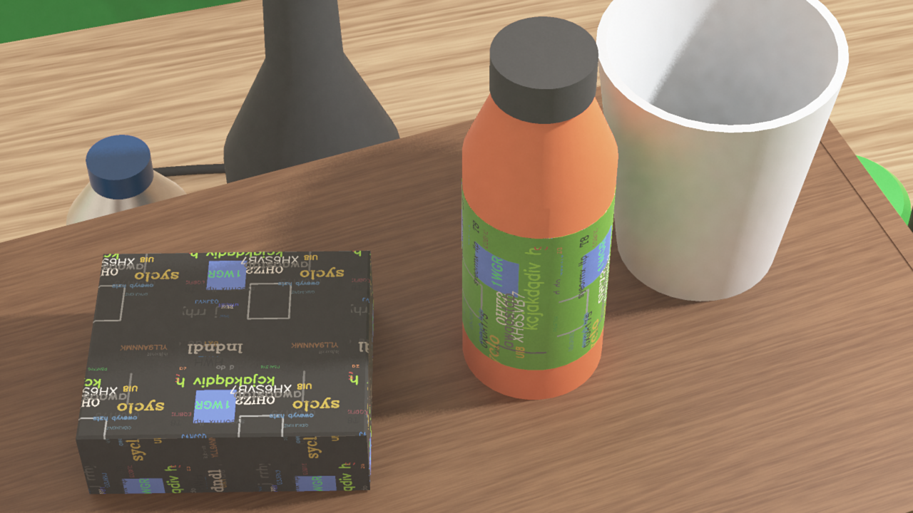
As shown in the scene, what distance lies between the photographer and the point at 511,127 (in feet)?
1.718

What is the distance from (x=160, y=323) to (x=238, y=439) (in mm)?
51

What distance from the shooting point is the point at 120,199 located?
880 mm

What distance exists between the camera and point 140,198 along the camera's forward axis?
0.883m

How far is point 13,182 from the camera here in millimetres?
1054

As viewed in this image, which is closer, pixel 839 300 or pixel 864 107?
pixel 839 300

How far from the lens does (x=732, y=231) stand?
593mm

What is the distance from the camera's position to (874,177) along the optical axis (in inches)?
34.78

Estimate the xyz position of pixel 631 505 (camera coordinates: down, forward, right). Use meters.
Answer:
(0.075, 0.570, 0.053)

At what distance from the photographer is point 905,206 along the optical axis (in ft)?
2.860

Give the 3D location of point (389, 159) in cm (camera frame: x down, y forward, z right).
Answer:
(-3.4, 66.9, -2.4)

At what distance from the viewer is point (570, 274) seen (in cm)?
55.6

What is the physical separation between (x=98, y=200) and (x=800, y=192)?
36.6 centimetres

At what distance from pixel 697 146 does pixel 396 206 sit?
134 mm

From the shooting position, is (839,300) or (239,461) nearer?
(239,461)

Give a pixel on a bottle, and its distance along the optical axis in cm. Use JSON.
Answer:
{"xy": [537, 214], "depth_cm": 53.4}

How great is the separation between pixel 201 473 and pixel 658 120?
17.2 cm

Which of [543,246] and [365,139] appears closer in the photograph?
[543,246]
